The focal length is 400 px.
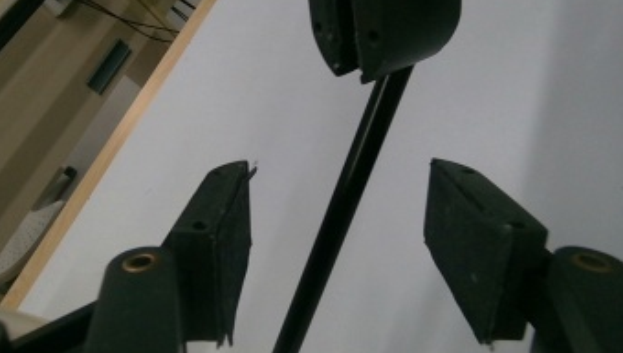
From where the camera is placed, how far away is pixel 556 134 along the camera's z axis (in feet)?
0.556

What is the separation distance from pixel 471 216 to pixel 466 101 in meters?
0.138

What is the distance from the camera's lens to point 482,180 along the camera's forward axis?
9.0cm

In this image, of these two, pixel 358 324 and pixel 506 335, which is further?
pixel 358 324

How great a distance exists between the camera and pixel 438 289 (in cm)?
16.1

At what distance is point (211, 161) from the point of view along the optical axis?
0.293 m

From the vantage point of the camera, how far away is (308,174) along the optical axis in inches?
9.17

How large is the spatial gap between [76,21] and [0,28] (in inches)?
17.03

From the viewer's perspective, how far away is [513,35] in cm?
20.9

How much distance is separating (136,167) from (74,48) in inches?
46.71

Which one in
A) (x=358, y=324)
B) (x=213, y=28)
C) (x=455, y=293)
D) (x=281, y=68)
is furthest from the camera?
(x=213, y=28)

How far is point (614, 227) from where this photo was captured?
5.56 inches

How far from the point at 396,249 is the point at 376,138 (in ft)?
0.308

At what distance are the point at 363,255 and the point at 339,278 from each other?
16mm

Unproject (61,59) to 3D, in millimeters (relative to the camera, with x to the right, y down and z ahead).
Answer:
(-814, -382, 1240)

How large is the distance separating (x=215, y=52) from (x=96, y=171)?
198 mm

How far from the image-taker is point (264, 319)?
19.6 cm

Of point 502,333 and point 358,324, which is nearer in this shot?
point 502,333

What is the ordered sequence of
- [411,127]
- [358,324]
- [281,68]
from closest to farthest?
1. [358,324]
2. [411,127]
3. [281,68]

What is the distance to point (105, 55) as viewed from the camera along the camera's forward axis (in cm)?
135.8

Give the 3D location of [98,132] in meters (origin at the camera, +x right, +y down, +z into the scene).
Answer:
(-1.098, -0.227, 1.983)

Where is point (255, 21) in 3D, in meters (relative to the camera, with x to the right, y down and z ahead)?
(-0.055, -0.152, 0.381)

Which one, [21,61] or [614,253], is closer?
[614,253]
